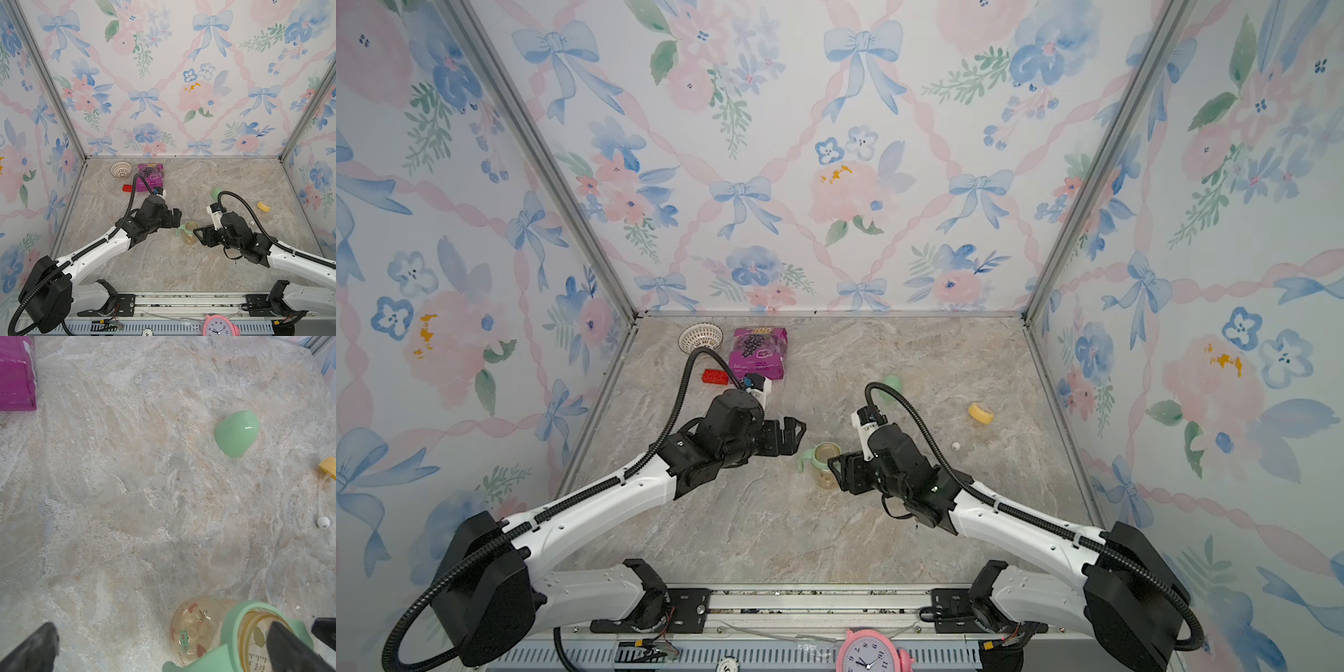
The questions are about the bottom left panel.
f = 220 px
Operator: How far in front of the tool tip does the mint-green dome cap at [237, 433] sit along the gripper's axis, ignoring sideways offset?
1. 492 mm 2. 274 mm 3. 884 mm 4. 152 mm
Robot: 2
Operator: how far left or right do the fingers have to go to be in line with the mint-green dome cap at [237, 433]
1. 110 mm to the right 2. 110 mm to the left
Robot: 1
Operator: Is the white bead at [323, 522] still farther away than 110 mm along the line the tool tip is pointing?
1. Yes 2. No
Robot: 1
